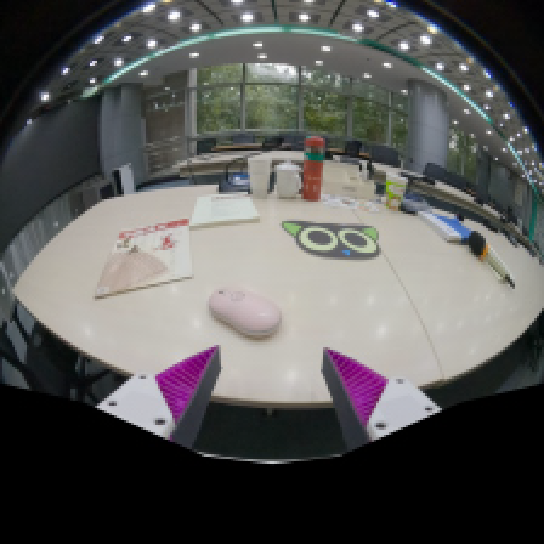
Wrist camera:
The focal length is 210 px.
The photo places the white kettle located at (287, 173) at a depth of 63.0cm.
Measured across, the mouse located at (251, 314) comes to 4.7cm.
Along the camera's viewing axis, the mouse located at (251, 314) is 25.2cm out.
The camera's distance to the red-orange bottle located at (314, 146) comes out to 58.0cm.
